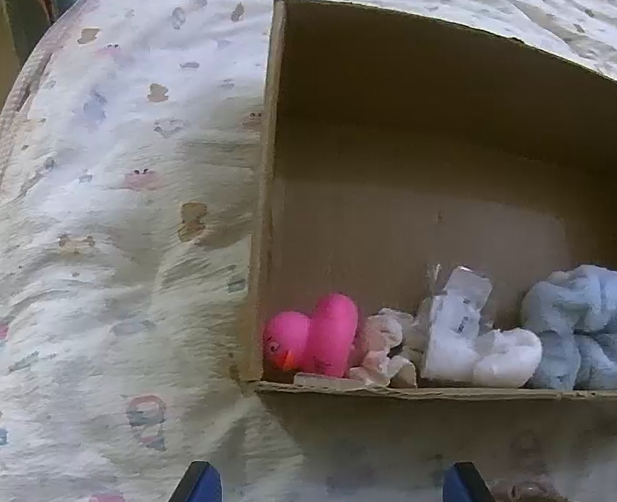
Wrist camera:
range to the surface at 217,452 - 7.5 in
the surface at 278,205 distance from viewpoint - 10.7 in
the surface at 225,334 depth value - 9.4 in
